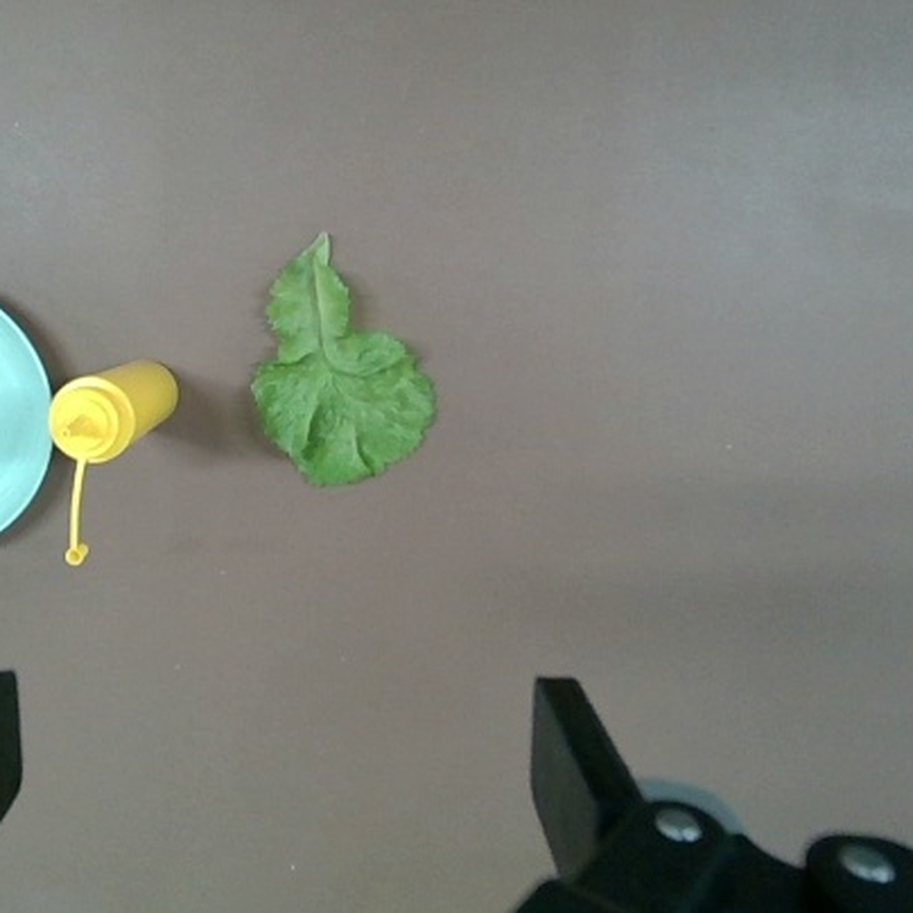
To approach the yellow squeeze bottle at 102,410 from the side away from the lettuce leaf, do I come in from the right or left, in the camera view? Left.
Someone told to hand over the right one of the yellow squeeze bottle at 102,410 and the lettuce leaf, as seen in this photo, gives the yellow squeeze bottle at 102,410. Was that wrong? Yes.
